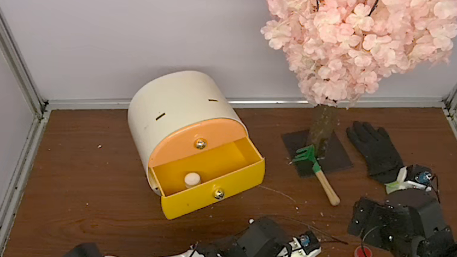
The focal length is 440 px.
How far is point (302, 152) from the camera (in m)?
1.057
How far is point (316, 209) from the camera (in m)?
1.013
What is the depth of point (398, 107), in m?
1.277
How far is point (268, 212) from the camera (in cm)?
102.8
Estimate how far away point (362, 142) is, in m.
1.127
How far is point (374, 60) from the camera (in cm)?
66.8
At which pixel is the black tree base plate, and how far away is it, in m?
(333, 157), 1.105 m
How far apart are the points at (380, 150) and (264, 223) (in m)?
0.547
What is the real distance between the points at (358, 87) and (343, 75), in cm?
3.7
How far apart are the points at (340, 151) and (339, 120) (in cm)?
10.9
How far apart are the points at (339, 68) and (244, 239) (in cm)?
33.1
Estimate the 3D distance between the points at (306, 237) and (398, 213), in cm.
19.3
